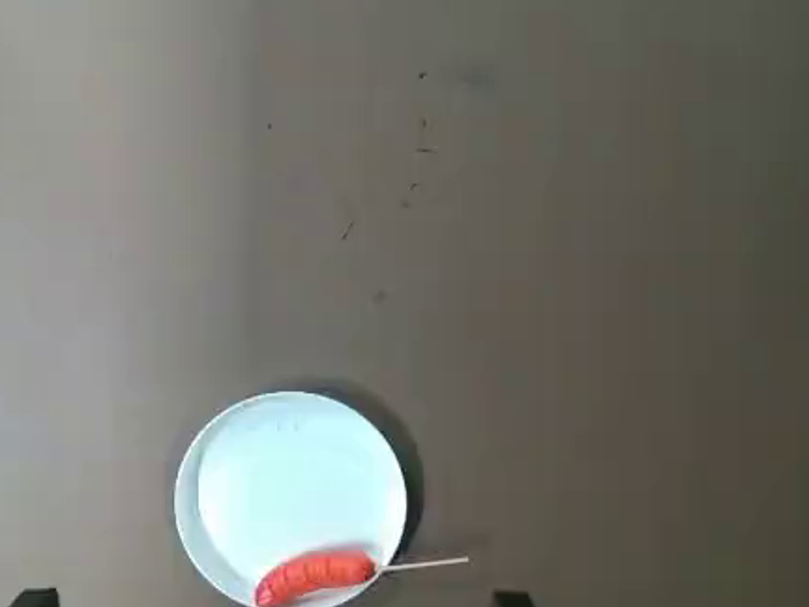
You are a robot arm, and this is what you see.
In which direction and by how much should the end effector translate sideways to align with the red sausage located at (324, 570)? Right by 0.010 meters
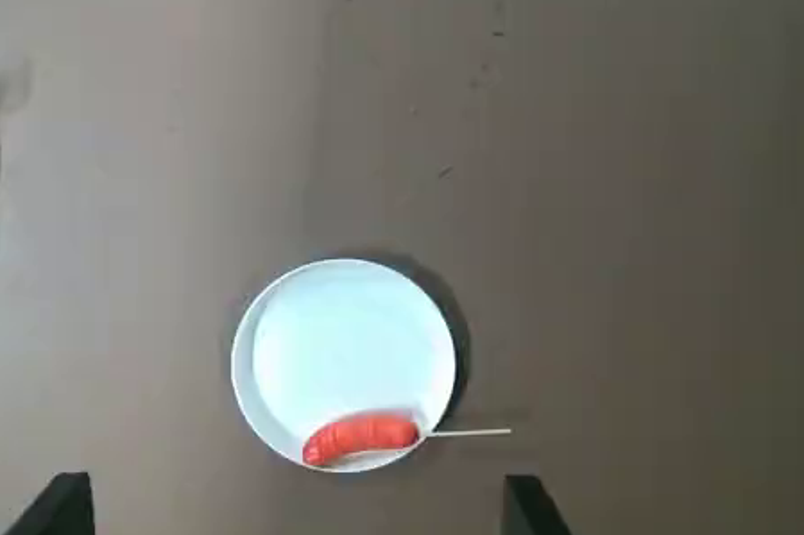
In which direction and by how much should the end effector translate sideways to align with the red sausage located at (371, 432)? Right by 0.032 meters
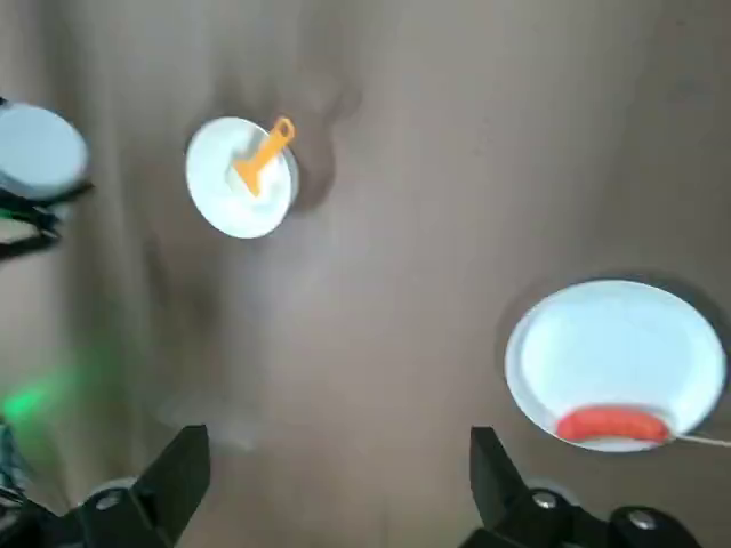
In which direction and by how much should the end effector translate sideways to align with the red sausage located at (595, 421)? Right by 0.232 meters
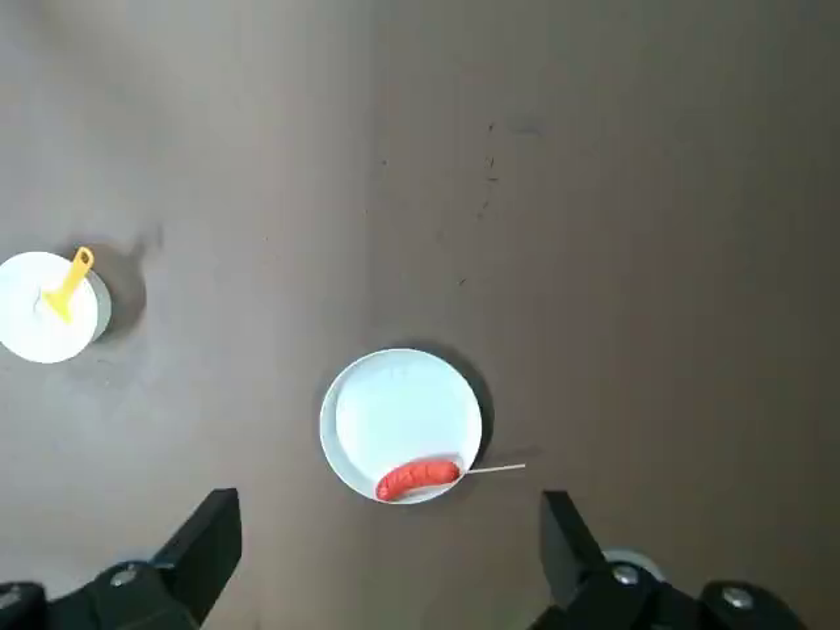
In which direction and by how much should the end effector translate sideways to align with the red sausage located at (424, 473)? Right by 0.010 meters
